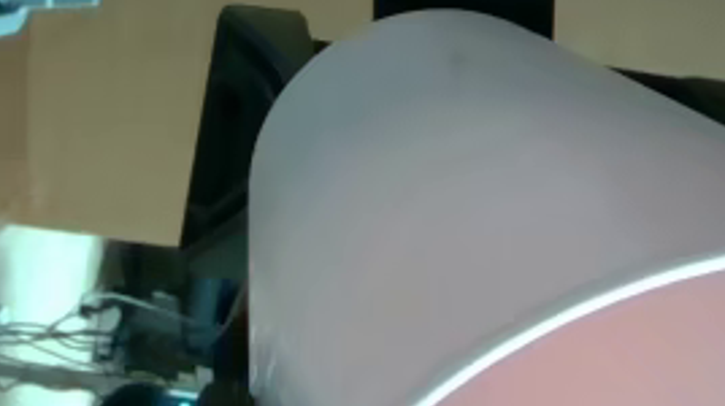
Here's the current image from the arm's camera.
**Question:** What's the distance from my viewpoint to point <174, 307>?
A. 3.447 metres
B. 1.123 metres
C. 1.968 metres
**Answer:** A

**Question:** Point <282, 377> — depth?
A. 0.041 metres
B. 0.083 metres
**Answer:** B

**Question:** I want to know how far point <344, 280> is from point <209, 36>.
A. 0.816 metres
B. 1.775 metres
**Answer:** A

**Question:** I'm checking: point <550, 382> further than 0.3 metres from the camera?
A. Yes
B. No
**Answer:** B

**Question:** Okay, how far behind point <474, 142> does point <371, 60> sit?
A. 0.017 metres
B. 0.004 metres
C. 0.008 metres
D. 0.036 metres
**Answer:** D

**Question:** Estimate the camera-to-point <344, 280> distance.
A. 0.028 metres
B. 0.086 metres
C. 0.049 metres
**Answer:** B

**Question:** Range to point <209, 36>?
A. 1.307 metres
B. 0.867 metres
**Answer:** B

